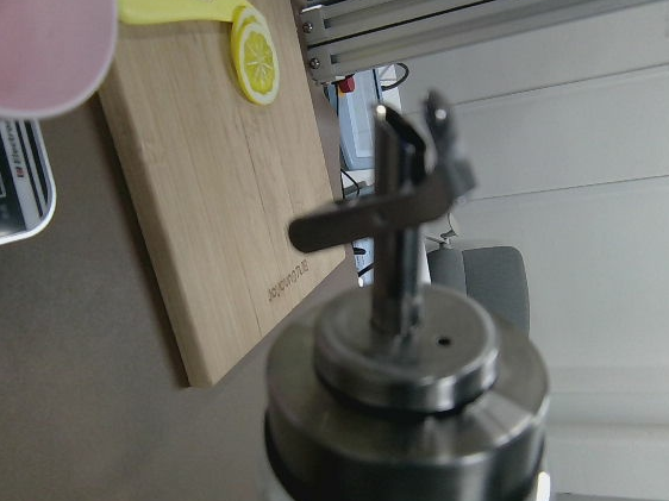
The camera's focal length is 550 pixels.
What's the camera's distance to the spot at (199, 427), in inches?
roughly 13.5 in

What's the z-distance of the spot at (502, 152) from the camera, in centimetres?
roughly 234.0 cm

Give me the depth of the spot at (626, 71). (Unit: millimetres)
roughly 2080 mm

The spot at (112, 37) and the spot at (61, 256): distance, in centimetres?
roughly 15.4 cm

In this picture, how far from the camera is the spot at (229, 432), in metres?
roughly 0.371 m

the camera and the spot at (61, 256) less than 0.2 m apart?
no

